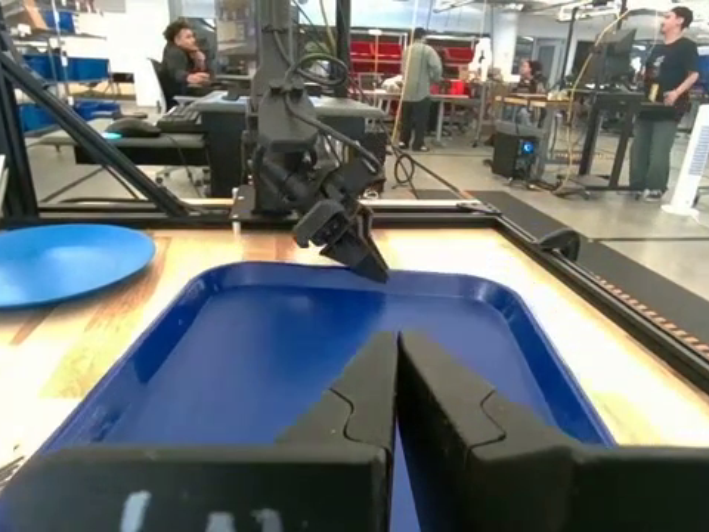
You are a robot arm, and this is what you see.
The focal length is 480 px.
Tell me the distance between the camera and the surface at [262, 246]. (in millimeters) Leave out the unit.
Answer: 643
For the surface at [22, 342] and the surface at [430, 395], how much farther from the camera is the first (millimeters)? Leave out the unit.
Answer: 342
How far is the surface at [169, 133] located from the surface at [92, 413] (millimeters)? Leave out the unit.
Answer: 888
